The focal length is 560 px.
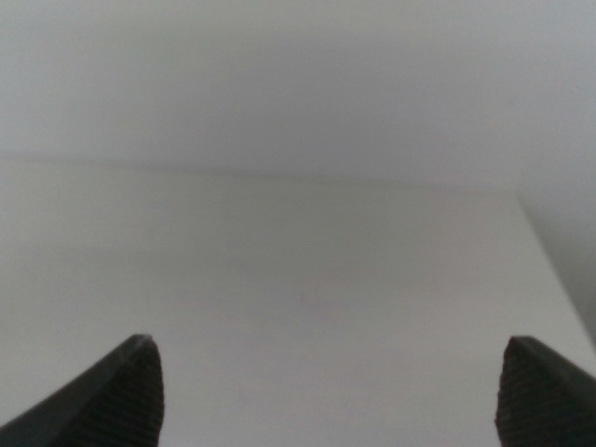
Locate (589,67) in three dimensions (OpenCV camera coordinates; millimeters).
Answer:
(297, -159, 576)

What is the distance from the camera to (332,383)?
1.299 feet

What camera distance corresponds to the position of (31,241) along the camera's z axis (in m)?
0.522

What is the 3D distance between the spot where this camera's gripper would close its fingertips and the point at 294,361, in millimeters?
301

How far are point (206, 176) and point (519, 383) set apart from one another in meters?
0.571

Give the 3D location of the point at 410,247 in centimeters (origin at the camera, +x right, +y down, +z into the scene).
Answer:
(11.0, 2.4, 55.1)

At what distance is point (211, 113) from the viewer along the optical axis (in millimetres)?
625

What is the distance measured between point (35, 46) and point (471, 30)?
45.4 cm

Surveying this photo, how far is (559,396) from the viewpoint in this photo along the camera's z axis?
9.5cm

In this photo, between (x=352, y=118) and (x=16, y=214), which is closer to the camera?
(x=16, y=214)

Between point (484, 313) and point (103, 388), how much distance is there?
42.6 centimetres

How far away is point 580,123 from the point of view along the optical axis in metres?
0.608

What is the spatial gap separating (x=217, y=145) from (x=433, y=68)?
25.2 centimetres

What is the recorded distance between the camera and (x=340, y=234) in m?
0.564

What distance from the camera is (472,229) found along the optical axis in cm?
58.8

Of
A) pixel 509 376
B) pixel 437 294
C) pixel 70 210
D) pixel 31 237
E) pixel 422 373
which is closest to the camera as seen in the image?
pixel 509 376

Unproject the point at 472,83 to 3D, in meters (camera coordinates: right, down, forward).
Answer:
(0.183, -0.147, 0.592)

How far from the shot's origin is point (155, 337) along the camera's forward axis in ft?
1.392

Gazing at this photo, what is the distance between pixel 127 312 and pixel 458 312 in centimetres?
27.1

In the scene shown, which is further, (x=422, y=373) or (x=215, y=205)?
(x=215, y=205)

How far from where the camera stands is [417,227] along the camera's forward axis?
58.2 cm

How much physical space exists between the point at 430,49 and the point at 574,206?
0.851ft

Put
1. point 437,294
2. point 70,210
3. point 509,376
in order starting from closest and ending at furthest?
point 509,376 < point 437,294 < point 70,210

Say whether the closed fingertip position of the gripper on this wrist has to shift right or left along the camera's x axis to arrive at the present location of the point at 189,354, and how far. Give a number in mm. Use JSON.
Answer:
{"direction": "left", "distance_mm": 87}

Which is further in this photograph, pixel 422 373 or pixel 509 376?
pixel 422 373

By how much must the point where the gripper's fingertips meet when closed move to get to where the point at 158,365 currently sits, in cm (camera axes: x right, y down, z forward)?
(-3.5, -0.4, -0.4)

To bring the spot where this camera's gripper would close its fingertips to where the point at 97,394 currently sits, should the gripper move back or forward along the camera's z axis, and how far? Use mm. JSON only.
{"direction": "back", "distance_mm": 30}
